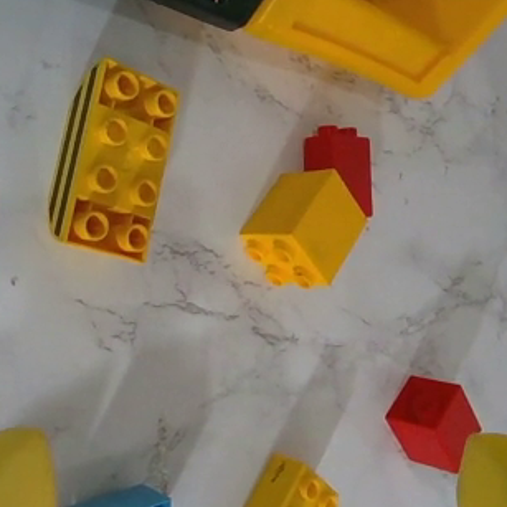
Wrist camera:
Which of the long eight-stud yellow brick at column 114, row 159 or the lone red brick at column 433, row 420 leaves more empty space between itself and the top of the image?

the lone red brick

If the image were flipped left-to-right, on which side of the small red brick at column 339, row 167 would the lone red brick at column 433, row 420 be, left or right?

left

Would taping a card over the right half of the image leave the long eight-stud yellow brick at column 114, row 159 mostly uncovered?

yes

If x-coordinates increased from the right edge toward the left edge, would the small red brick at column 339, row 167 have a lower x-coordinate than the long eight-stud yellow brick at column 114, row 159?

yes

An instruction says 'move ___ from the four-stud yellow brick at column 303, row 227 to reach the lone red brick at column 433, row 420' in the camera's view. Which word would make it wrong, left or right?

left

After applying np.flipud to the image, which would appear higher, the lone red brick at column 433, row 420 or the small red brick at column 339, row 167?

the lone red brick

